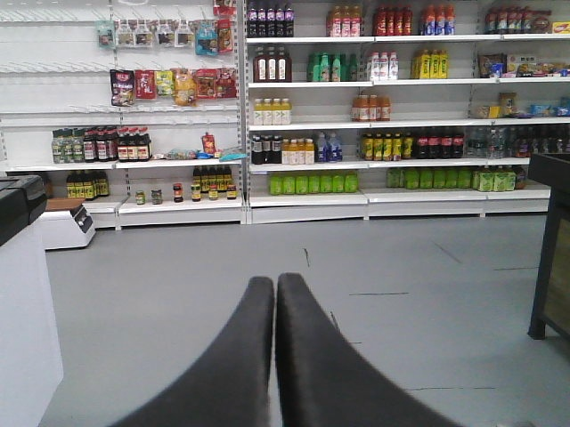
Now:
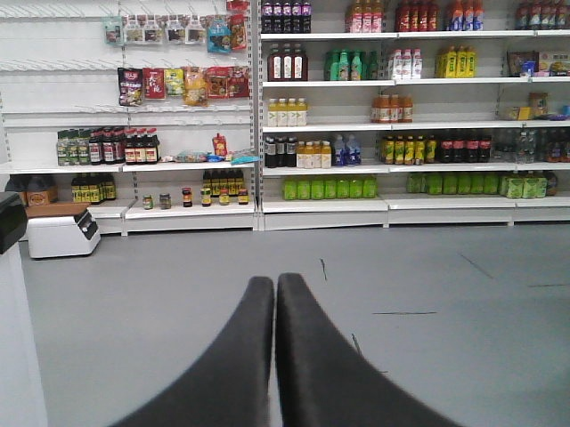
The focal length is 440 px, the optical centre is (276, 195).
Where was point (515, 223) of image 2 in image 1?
[486, 215]
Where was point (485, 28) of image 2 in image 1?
[456, 32]
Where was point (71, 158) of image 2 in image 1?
[66, 156]
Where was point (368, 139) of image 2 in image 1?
[349, 136]
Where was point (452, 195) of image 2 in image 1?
[428, 189]
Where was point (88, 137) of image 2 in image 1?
[82, 136]
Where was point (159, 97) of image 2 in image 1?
[150, 97]
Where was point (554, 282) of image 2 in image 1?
[517, 266]
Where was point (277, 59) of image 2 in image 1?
[262, 61]
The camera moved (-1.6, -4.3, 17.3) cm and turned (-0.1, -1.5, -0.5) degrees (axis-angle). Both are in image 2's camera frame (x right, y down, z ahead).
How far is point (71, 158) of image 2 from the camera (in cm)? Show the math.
Same point in image 1: (66, 156)
Lens distortion: small
With the camera's turn undone = (66, 156) rotated by (0.1, 1.5, 0.5) degrees = (80, 154)
Shift in x = 80 - 71 = 9 px, too small to triangulate
Depth by eye: about 305.5 cm
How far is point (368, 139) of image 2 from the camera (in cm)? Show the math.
Same point in image 1: (349, 136)
Lens distortion: small
With the camera's turn undone = (349, 136) rotated by (0.1, 1.5, 0.5) degrees = (361, 136)
Shift in x = 361 - 368 = -7 px, too small to triangulate
Depth by eye: about 334.9 cm
